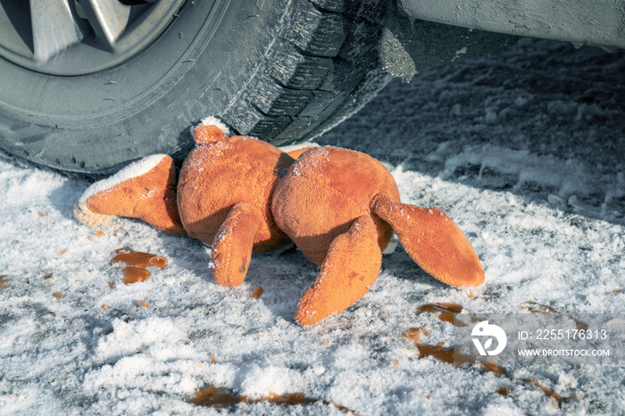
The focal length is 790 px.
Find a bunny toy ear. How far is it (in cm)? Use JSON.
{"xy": [432, 241], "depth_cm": 77.6}
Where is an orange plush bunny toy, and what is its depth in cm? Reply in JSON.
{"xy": [282, 211], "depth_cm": 83.4}
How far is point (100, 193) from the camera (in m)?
0.932
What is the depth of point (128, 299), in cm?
81.3
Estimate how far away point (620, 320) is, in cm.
74.9
